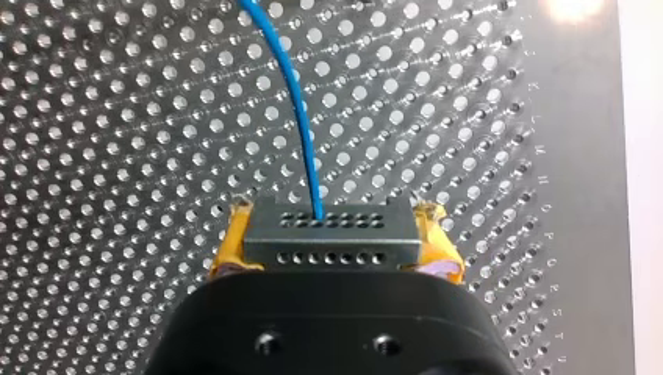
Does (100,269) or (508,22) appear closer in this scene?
(508,22)

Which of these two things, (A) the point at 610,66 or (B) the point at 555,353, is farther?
(B) the point at 555,353

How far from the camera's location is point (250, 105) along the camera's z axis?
340 mm

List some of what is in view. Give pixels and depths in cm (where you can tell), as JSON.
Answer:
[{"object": "grey connector", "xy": [329, 230], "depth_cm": 11.3}, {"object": "perforated table", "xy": [118, 117], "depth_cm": 34.4}, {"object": "blue cable", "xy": [293, 94]}]

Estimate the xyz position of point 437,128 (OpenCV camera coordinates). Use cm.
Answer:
(7.2, -5.0, 32.8)

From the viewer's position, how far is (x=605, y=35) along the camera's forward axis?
11.57 inches

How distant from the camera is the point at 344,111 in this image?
333 mm

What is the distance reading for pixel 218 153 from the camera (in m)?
0.35

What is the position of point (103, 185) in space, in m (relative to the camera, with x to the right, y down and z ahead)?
(-0.177, -0.012, 0.364)

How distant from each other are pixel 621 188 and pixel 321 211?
288 mm

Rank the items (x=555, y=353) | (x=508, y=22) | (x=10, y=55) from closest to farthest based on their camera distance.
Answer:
1. (x=508, y=22)
2. (x=10, y=55)
3. (x=555, y=353)

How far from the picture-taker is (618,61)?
299mm

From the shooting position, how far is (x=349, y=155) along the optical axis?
344mm

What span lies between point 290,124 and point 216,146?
0.192 ft

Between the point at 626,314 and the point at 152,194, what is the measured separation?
37.1 centimetres

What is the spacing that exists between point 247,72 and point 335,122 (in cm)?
7.1

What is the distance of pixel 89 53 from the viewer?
0.33 meters

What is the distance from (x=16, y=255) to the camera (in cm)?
39.1
